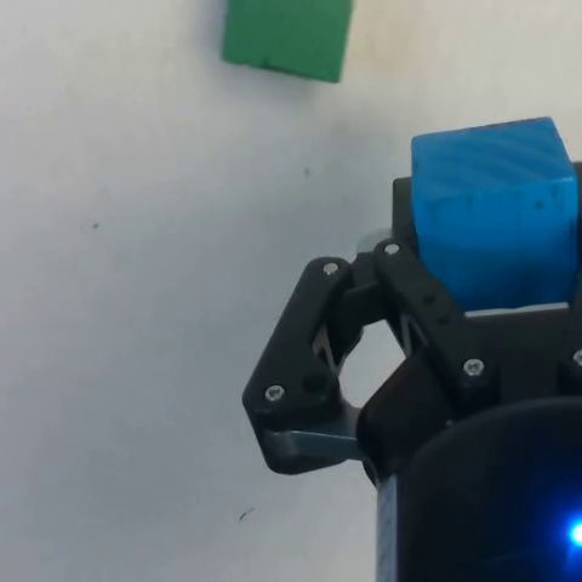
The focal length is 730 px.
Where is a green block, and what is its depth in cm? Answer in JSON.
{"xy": [297, 36], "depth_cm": 30.2}
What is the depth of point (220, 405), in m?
0.453
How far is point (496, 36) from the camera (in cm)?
35.6
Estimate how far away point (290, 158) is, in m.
0.378
